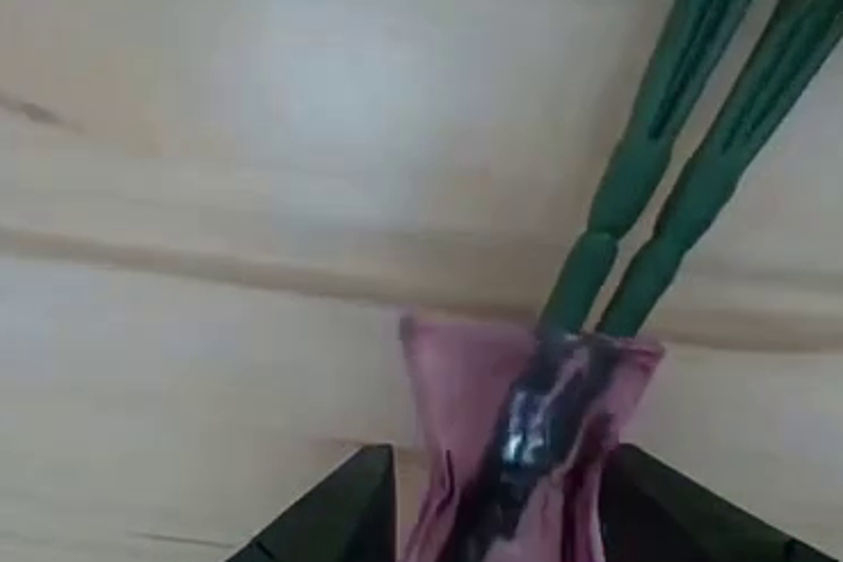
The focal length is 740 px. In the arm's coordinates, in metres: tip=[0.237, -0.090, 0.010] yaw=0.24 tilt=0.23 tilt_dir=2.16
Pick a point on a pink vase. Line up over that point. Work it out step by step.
Pink vase: at (515, 544)
Going straight down, the gripper lands at: (501, 469)
Error right in the image ≈ 0.003 m
Error up in the image ≈ -0.012 m
Image right, in the arm's axes = (cos(yaw), sin(yaw)) = (cos(0.24), sin(0.24)) = (0.971, 0.238)
Image up, in the arm's axes = (-sin(yaw), cos(yaw)) = (-0.238, 0.971)
Move = error right × image right + error up × image up = 0.003 × (0.971, 0.238) + (-0.012) × (-0.238, 0.971) = (0.006, -0.011) m
New position = tip + move = (0.237, -0.090) + (0.006, -0.011) = (0.243, -0.101) m
Distance to move = √(0.006² + (-0.011)²) = 0.013 m
Lined up before the move (within 0.02 m)? 0.013 < 0.02, so yes
